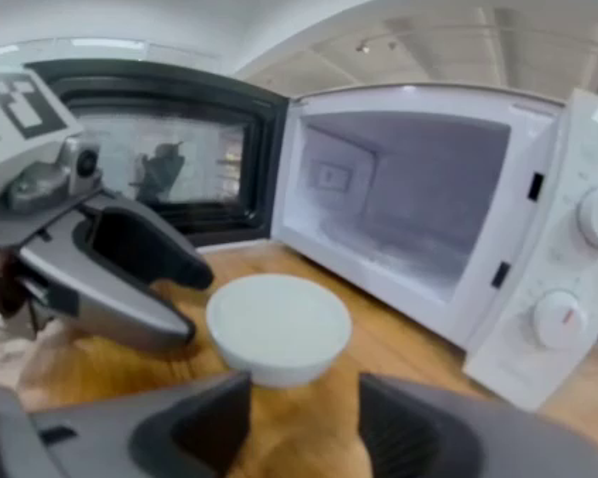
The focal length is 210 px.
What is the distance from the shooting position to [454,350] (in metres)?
0.177

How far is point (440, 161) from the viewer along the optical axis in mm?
385

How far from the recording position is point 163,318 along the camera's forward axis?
8.9 cm

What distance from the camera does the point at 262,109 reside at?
29.0cm

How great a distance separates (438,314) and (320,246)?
17.7cm

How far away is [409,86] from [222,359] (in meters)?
0.307

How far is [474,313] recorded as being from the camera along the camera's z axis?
6.06 inches

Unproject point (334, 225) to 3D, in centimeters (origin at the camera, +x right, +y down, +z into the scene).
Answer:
(6.4, -2.5, 38.7)

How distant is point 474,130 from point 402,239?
24.9 centimetres

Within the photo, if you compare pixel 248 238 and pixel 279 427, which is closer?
pixel 279 427

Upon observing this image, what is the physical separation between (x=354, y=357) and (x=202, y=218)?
0.868 feet

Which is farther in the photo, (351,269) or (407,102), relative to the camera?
(351,269)

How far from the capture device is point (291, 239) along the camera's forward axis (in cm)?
35.1

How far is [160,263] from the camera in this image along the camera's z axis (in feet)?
0.492

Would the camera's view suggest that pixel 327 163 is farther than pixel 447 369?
Yes

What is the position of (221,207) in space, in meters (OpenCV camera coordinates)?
(-0.117, -0.050, 0.313)

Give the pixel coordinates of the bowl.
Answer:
(279, 325)

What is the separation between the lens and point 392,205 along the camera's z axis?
483 mm
